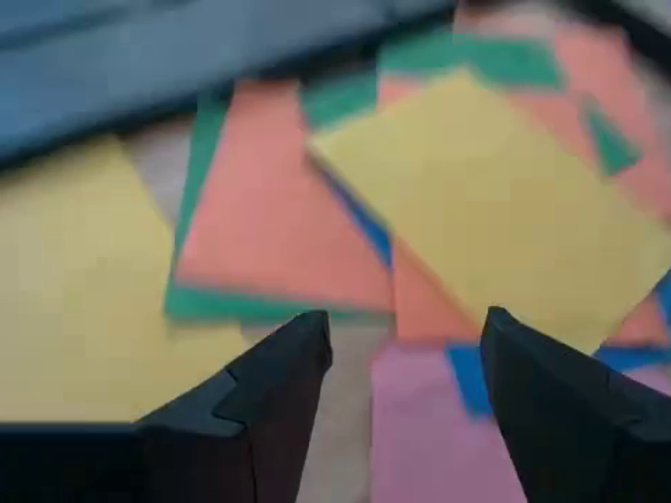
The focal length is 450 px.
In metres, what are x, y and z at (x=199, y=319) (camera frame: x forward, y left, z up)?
(0.350, 0.103, -0.052)

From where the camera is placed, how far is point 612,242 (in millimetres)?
418

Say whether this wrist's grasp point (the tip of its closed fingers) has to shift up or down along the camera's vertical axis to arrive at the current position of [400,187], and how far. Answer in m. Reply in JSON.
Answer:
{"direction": "up", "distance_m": 0.081}

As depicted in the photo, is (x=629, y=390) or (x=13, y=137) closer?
(x=629, y=390)

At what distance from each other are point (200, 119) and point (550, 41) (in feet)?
1.522

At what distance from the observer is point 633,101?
1.765ft

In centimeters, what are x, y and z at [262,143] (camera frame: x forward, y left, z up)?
(44.6, 7.1, 10.6)

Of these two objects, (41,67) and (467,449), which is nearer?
(467,449)

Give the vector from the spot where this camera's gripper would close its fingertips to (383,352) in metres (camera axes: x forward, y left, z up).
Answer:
(0.239, -0.022, -0.058)

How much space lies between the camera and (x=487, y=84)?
0.526 metres

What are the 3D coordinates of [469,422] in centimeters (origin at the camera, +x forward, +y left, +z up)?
(32.7, -9.9, -12.6)

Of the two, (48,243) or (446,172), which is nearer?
(48,243)

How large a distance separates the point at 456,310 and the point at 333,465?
0.154 m

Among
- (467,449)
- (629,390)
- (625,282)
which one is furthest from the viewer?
(625,282)

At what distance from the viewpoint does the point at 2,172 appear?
15.78 inches

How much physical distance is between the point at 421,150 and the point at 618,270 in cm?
21.9

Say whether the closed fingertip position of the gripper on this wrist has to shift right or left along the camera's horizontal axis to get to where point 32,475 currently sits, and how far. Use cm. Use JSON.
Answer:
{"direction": "left", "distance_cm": 3.9}

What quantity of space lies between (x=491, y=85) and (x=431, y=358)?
0.348m

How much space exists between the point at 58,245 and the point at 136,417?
0.519 feet

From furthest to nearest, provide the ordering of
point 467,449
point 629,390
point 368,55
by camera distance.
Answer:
point 368,55
point 467,449
point 629,390

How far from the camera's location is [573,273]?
1.299 feet

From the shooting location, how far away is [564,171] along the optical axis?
461mm

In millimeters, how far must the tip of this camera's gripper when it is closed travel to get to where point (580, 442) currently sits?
50

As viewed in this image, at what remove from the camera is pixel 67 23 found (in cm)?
50.7

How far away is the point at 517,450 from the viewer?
0.276 feet

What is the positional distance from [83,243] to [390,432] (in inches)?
11.17

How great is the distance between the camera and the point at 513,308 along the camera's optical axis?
0.373m
